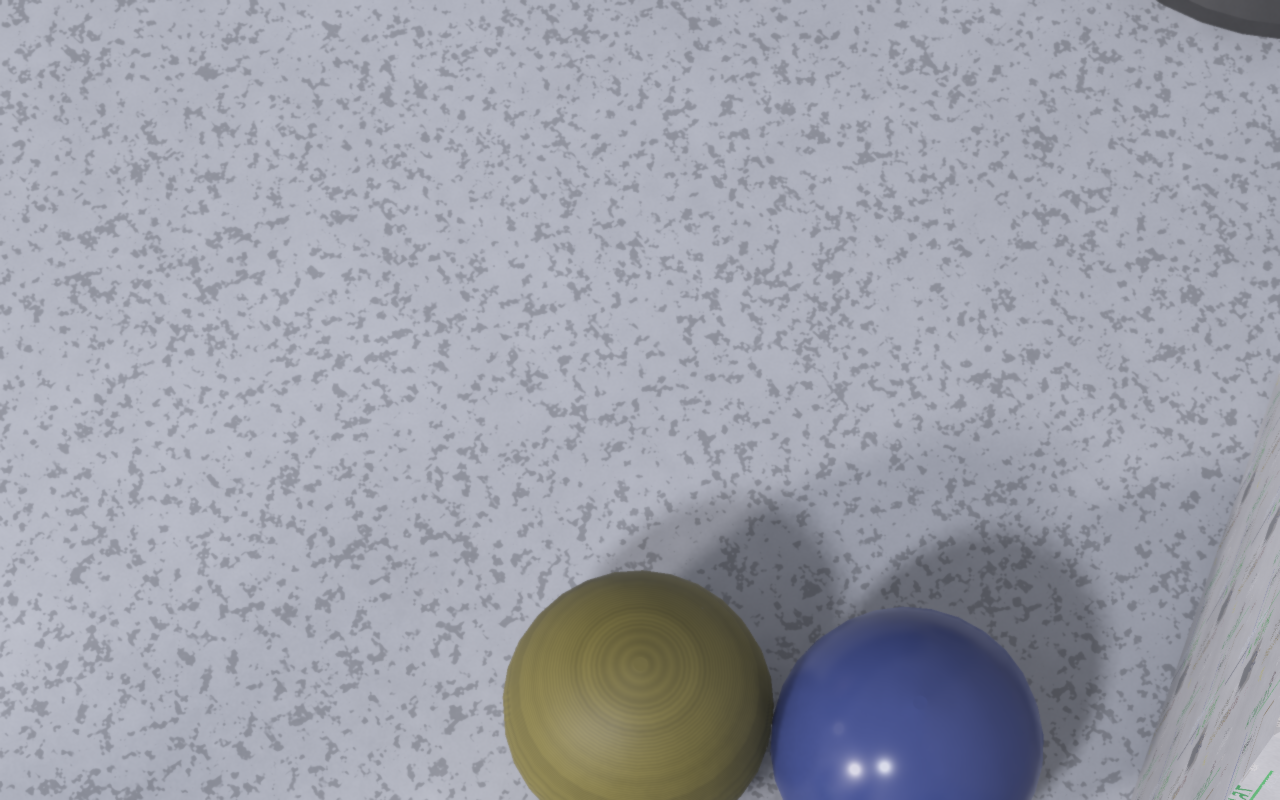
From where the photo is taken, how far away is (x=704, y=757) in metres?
0.74

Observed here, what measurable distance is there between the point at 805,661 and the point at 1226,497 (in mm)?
140

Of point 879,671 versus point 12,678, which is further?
point 12,678

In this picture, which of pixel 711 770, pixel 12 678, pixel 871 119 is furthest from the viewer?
pixel 871 119

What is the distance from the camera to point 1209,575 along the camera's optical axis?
0.81 metres

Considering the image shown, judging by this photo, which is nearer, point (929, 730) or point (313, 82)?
point (929, 730)

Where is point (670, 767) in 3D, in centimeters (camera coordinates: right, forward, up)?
(0.7, 73.6, -8.7)

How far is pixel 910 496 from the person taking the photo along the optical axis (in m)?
0.83

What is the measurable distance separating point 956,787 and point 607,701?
8.5cm

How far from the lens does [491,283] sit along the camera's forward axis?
0.85m

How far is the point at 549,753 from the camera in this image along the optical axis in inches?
29.22

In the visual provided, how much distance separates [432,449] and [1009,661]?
17.0 cm

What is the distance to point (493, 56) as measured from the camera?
34.44 inches

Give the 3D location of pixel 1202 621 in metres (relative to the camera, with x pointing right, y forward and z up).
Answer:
(0.140, 0.776, -0.055)

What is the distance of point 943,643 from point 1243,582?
0.08 metres

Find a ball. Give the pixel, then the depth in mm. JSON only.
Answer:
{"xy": [638, 694], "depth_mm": 734}

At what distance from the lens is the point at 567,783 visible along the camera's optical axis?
2.438 feet

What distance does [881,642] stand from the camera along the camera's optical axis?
2.445 feet
